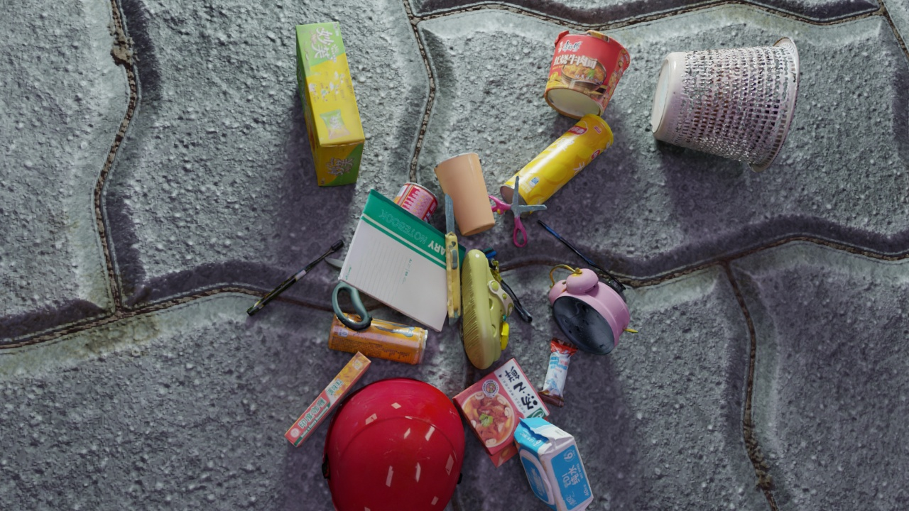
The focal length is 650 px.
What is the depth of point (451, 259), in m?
1.038
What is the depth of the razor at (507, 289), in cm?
107.3
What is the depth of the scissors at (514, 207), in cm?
107.1
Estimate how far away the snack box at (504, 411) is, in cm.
100.5
